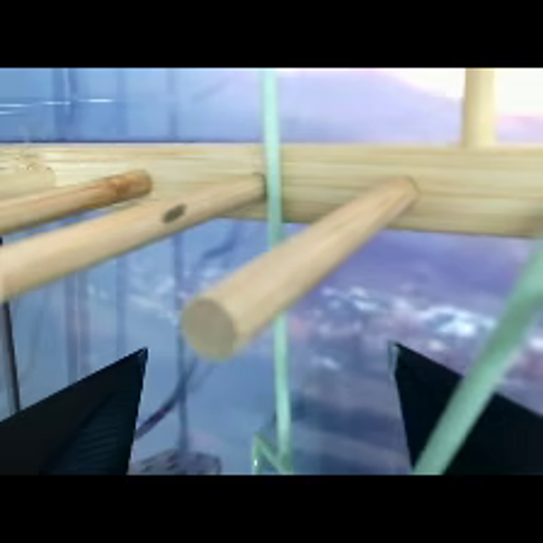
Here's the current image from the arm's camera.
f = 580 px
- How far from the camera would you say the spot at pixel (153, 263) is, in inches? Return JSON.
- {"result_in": 11.0}
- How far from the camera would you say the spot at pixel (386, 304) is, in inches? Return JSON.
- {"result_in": 9.0}
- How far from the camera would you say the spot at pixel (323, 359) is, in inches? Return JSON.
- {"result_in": 9.8}
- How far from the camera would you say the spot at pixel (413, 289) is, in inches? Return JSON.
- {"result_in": 8.7}
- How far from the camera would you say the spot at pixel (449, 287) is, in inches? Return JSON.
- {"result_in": 8.5}
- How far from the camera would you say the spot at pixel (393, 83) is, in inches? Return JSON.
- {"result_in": 8.1}
